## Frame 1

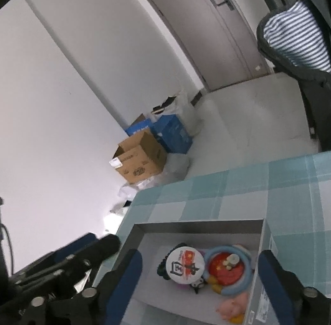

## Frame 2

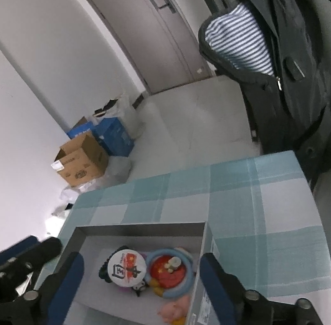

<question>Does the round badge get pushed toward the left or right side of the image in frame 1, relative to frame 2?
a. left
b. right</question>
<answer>b</answer>
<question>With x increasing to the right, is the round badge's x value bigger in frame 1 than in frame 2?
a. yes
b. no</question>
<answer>a</answer>
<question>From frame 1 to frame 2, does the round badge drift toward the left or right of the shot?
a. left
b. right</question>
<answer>a</answer>
